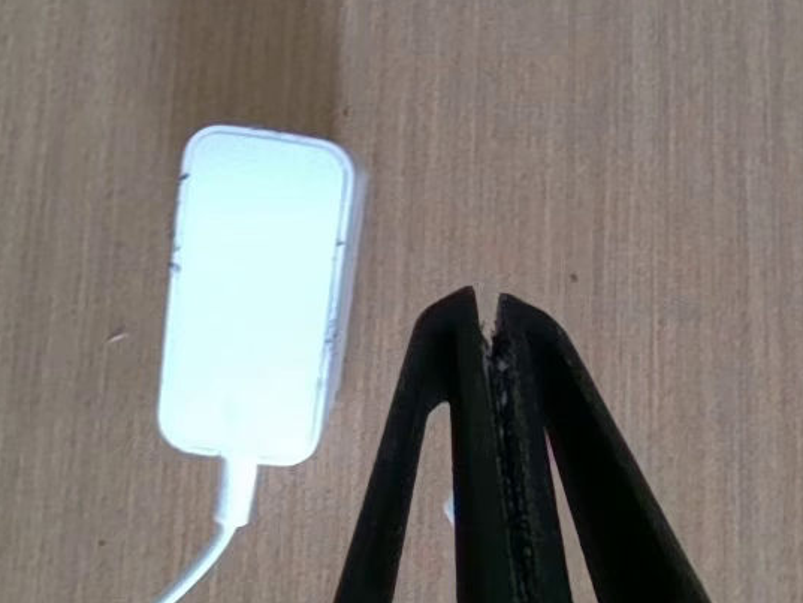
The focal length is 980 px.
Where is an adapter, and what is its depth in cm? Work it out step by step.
Position in the image: (259, 295)
Edge pixels: (234, 452), (274, 133)
Apparent size = √((274 - 234)² + (452 - 133)²) = 321 px
Actual size ≈ 5.3 cm
Distance = focal length × actual size / apparent size = 980 × 5.3 / 321 = 16.2 cm
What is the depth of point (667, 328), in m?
0.213
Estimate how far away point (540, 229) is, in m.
0.216
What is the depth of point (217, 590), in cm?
20.4
